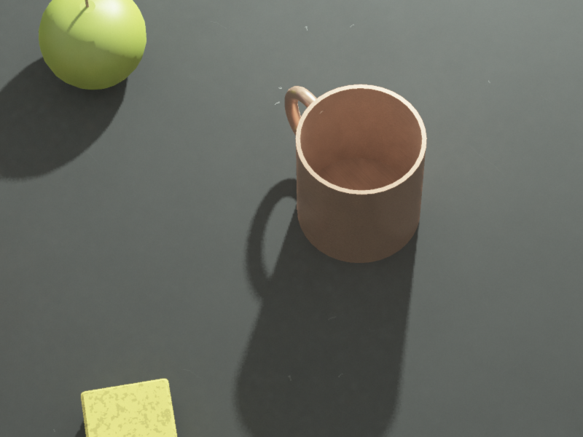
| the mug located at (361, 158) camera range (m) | 1.45 |
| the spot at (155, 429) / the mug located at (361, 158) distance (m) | 0.28 |
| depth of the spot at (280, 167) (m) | 1.45 |
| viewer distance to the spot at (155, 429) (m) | 1.30 |
